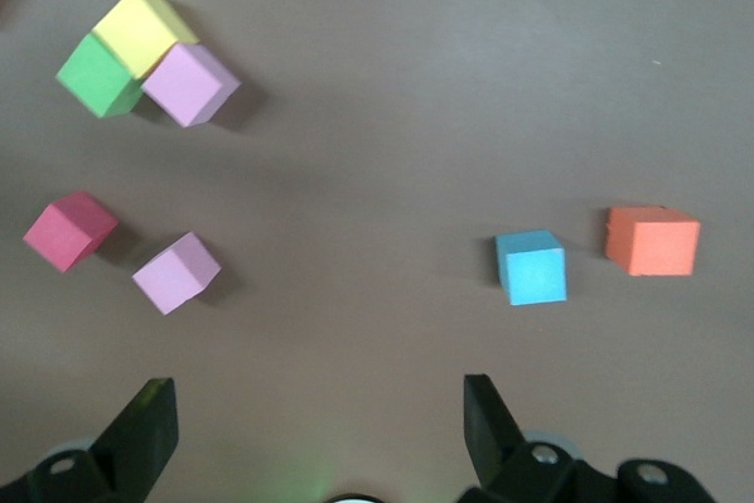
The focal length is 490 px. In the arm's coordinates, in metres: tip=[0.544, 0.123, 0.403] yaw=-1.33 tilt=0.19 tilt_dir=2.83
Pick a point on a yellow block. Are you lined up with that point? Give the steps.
Yellow block: at (141, 27)
Where the gripper would land: (376, 158)
Error right in the image ≈ -0.229 m
Error up in the image ≈ 0.141 m
Image right, in the arm's axes = (cos(yaw), sin(yaw)) = (cos(-1.33), sin(-1.33)) = (0.238, -0.971)
Image up, in the arm's axes = (-sin(yaw), cos(yaw)) = (0.971, 0.238)
Move = error right * image right + error up * image up = -0.229 * (0.238, -0.971) + 0.141 * (0.971, 0.238) = (0.082, 0.256) m
Target = tip + move = (0.544, 0.123) + (0.082, 0.256) = (0.626, 0.379) m
Distance to move = sqrt(0.082^2 + 0.256^2) = 0.269 m
Lined up (within 0.02 m)? 0.269 >= 0.02, so no
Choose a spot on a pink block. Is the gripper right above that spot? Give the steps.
Pink block: at (189, 83)
Where the gripper would land: (376, 158)
Error right in the image ≈ -0.185 m
Error up in the image ≈ 0.086 m
Image right, in the arm's axes = (cos(yaw), sin(yaw)) = (cos(-1.33), sin(-1.33)) = (0.238, -0.971)
Image up, in the arm's axes = (-sin(yaw), cos(yaw)) = (0.971, 0.238)
Move = error right * image right + error up * image up = -0.185 * (0.238, -0.971) + 0.086 * (0.971, 0.238) = (0.039, 0.200) m
Target = tip + move = (0.544, 0.123) + (0.039, 0.200) = (0.583, 0.323) m
Distance to move = sqrt(0.039^2 + 0.200^2) = 0.204 m
Lined up (within 0.02 m)? 0.204 >= 0.02, so no
